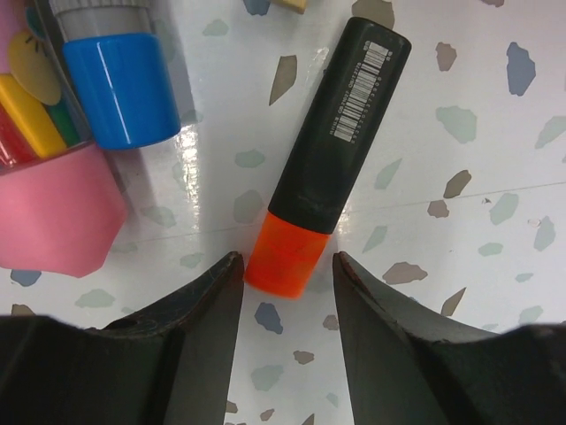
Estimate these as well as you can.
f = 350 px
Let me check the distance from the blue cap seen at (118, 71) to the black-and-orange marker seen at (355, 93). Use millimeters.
Roughly 75 mm
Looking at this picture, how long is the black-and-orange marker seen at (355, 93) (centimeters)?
Roughly 10.7 cm
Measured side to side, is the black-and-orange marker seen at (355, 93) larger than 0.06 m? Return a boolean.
False
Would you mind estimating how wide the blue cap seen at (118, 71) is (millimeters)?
Roughly 26 mm
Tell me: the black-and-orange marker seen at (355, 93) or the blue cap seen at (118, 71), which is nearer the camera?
The blue cap
